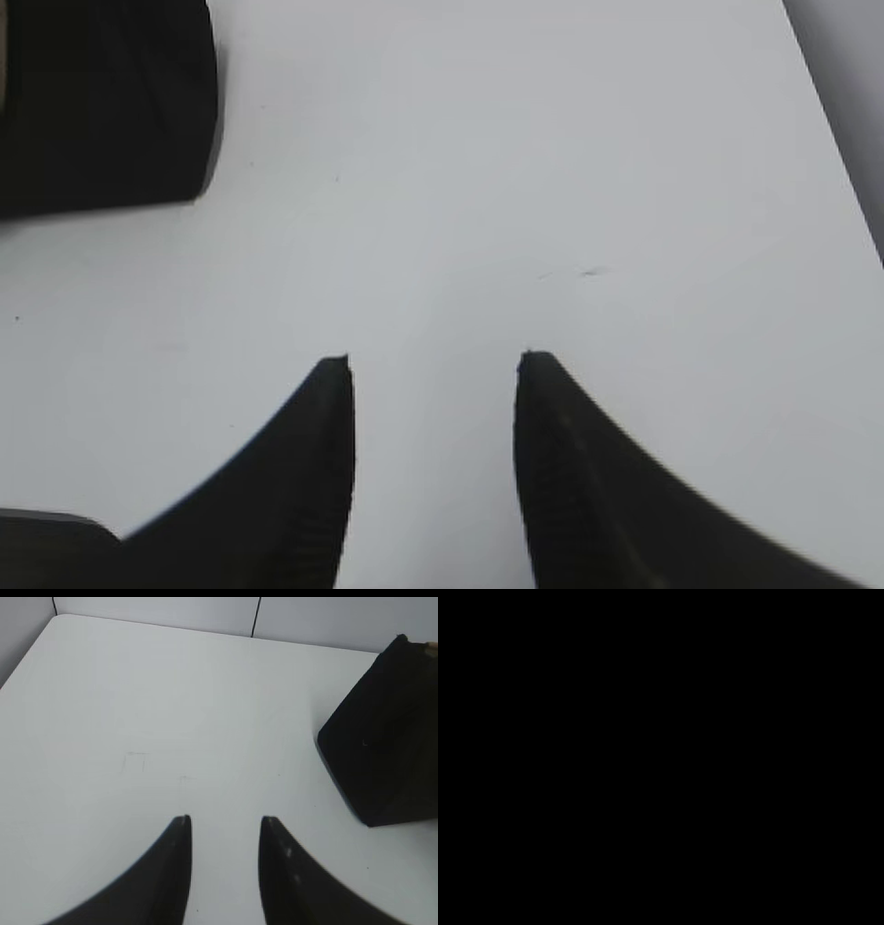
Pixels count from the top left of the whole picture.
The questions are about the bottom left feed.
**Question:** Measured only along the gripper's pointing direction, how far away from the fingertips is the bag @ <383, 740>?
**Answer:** 25.9 centimetres.

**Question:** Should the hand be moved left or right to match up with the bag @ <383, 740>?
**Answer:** Right.

